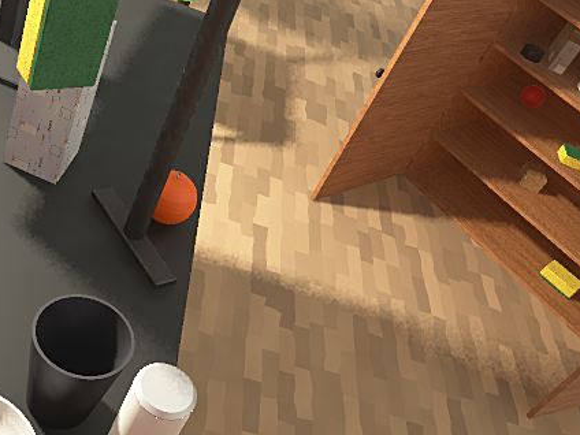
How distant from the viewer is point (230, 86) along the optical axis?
8.177 ft

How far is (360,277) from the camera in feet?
6.73

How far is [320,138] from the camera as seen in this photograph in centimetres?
248.2

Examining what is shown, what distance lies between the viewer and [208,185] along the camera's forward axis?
2066 millimetres

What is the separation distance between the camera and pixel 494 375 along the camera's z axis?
1.99 meters

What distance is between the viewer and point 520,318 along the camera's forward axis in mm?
2212

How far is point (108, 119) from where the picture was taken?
104.7 cm

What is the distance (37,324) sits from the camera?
63.6 cm

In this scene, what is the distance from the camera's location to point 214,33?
2.328 feet
